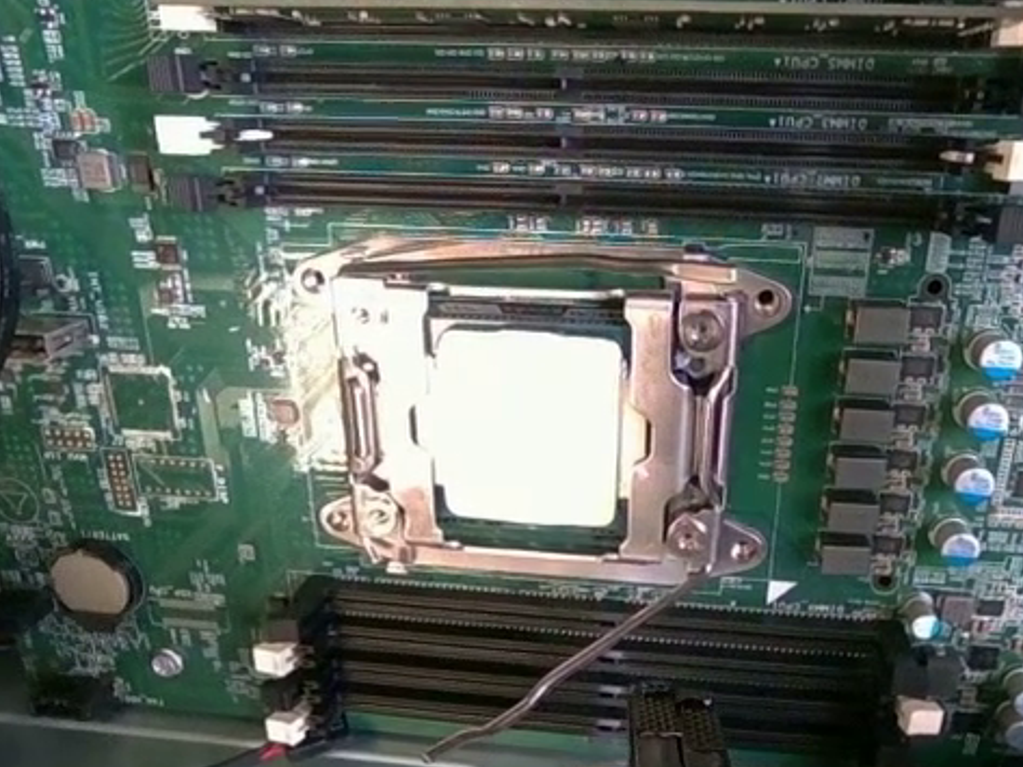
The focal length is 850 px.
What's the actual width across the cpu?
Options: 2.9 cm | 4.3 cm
4.3 cm

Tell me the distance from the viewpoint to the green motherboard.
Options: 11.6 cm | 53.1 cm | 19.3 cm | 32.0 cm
19.3 cm

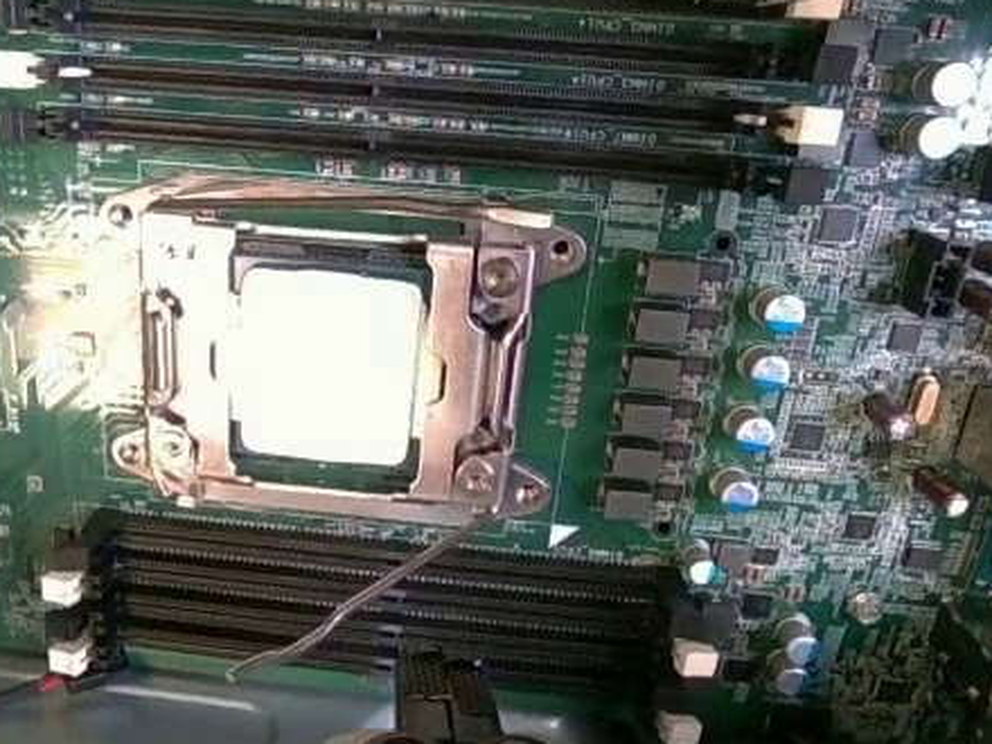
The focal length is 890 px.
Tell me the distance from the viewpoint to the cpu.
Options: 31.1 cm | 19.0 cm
19.0 cm

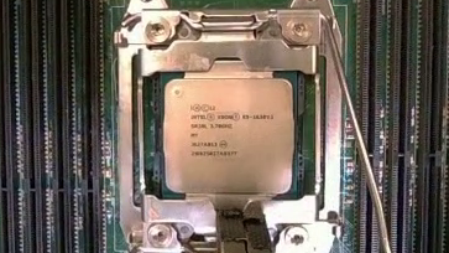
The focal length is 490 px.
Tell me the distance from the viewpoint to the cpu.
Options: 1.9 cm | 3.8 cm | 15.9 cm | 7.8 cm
15.9 cm

